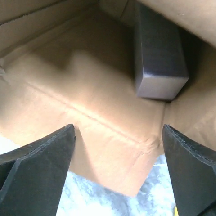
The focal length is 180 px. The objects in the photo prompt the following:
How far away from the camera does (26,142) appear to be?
0.159 meters

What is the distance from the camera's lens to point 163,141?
0.458ft

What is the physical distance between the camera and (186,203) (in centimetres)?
8.8

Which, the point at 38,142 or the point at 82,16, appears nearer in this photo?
the point at 38,142

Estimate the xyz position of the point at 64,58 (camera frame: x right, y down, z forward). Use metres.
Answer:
(-0.043, -0.050, 0.182)

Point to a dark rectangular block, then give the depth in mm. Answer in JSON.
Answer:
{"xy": [158, 59], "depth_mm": 167}

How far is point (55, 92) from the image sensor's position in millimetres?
155

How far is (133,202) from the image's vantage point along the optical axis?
244 millimetres

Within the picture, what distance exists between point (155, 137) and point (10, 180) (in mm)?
119

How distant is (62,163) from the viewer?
0.125 m

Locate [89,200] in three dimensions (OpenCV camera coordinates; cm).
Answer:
(-2.5, 12.4, 24.0)

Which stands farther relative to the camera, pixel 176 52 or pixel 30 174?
pixel 176 52

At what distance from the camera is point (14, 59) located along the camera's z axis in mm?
160

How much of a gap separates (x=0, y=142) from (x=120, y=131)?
0.587 ft

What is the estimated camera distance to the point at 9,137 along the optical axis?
161 mm

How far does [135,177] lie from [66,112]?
84 millimetres

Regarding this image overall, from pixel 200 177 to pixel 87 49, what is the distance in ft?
0.574

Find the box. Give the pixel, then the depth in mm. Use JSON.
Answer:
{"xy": [89, 90], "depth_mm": 170}
